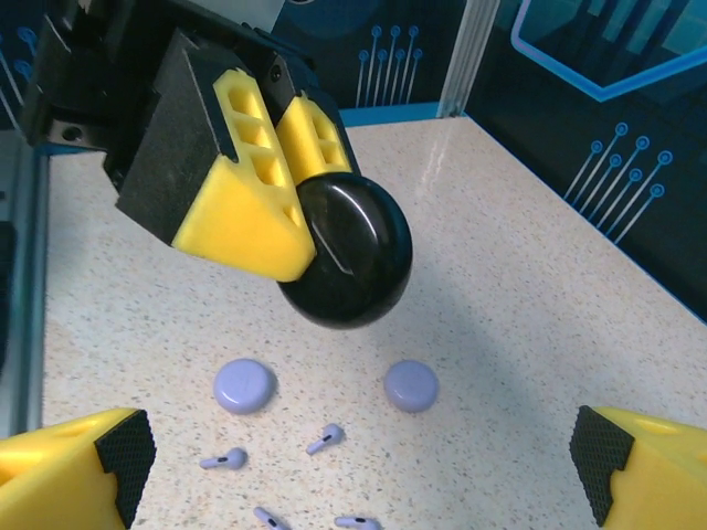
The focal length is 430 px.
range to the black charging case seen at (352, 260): 12.5 centimeters
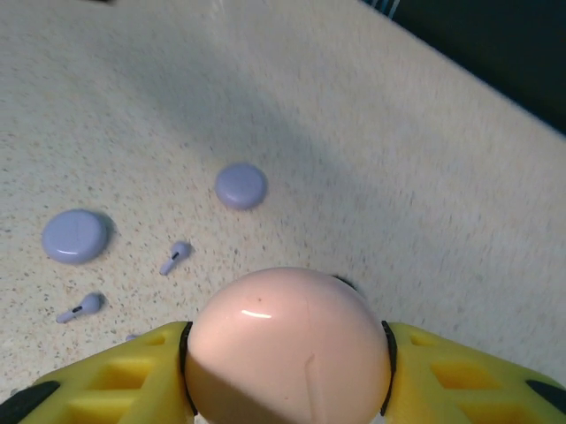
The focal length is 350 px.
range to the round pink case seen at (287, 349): 7.1 centimeters
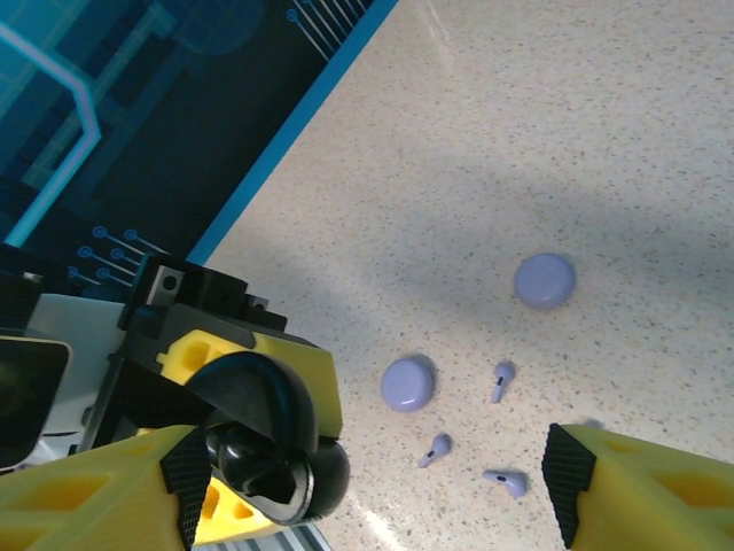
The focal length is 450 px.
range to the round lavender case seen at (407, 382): 40.5 centimeters
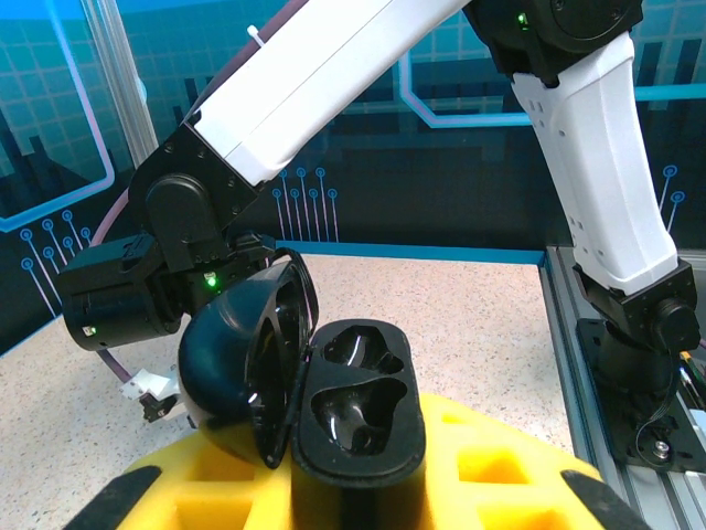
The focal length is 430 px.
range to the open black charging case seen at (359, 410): 7.7 centimeters
